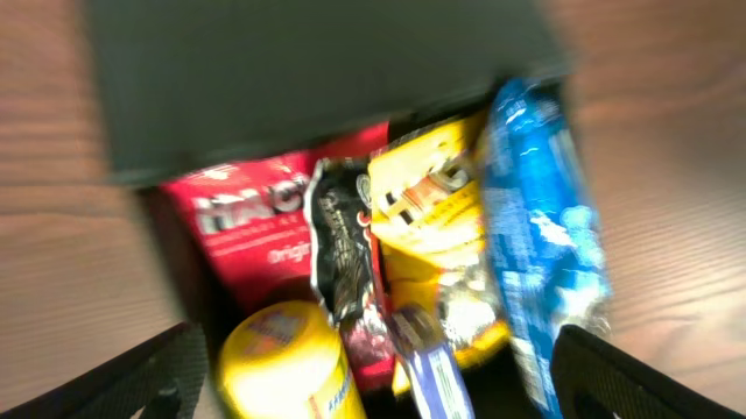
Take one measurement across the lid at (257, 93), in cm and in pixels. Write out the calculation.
True span ≈ 15.1 cm
Endpoints: (100, 93), (485, 93)
Apparent span = 485 − 100 = 385 px
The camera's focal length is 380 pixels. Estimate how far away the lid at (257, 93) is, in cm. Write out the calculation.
Distance = focal length × true span / apparent span = 380 × 15.1 / 385 = 14.9 cm
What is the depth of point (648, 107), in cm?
27.9
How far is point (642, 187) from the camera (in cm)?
28.9
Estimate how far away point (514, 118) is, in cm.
15.6
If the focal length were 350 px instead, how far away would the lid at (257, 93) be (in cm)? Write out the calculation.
Distance = focal length × true span / apparent span = 350 × 15.1 / 385 = 13.7 cm
